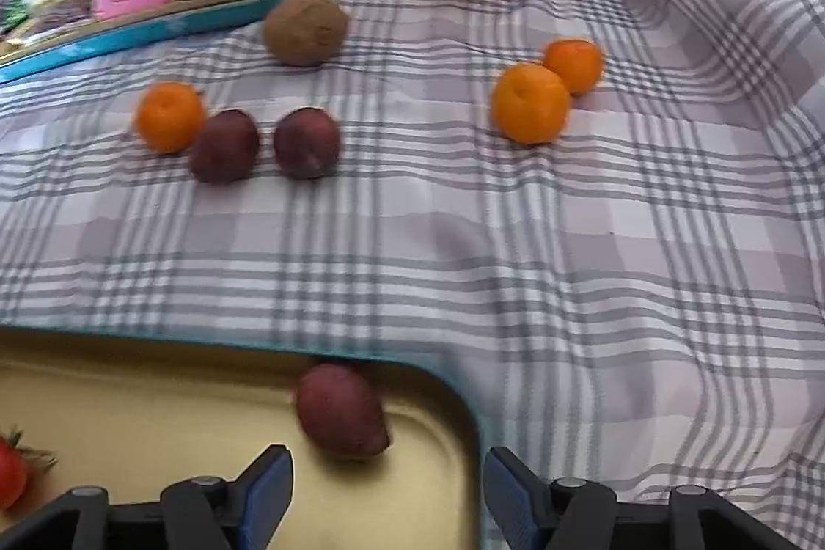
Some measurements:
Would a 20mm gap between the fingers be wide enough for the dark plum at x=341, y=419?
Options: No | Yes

No

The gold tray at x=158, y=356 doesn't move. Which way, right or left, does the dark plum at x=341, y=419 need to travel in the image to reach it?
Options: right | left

left

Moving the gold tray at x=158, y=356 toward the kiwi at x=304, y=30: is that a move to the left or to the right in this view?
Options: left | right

right

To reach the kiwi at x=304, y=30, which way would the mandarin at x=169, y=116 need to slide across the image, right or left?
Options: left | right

right

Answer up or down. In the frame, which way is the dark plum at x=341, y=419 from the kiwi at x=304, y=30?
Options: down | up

down

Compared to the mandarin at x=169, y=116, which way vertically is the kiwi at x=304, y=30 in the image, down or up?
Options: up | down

up

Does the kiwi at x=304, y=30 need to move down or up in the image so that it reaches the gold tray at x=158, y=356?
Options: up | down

down

